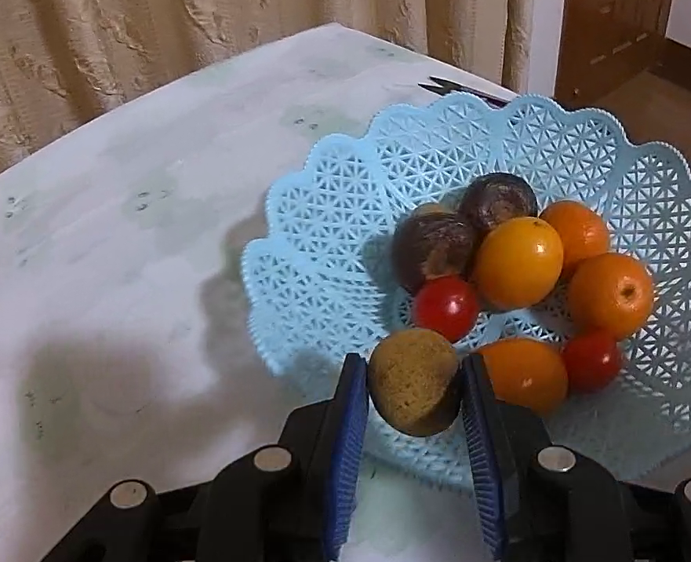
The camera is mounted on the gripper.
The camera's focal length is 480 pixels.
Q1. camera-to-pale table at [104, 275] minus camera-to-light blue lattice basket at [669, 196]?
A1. 3.1 inches

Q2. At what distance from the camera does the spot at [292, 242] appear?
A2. 8.6 inches

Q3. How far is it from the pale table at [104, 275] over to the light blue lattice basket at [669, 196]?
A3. 12.8 inches

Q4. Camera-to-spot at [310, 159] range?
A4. 9.1 inches

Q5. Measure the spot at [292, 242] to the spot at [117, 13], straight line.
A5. 22.9 inches

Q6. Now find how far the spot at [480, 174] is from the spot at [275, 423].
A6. 6.8 inches

